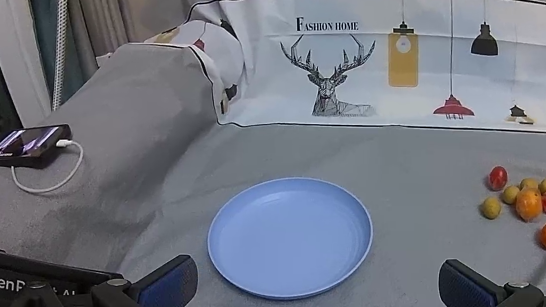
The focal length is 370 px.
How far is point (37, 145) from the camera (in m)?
0.352
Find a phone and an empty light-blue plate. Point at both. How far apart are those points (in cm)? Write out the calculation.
Phone: at (23, 146), depth ≈ 35.2 cm
Empty light-blue plate: at (290, 237), depth ≈ 45.4 cm
Offset in the image plane ≈ 35.0 cm
Depth offset = 45.4 − 35.2 = 10.2 cm
Distance = √(offset in the image plane² + depth offset²) = √(35.0² + 10.2²) = 36.5 cm
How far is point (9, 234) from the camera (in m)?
0.277
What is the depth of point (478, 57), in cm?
66.7
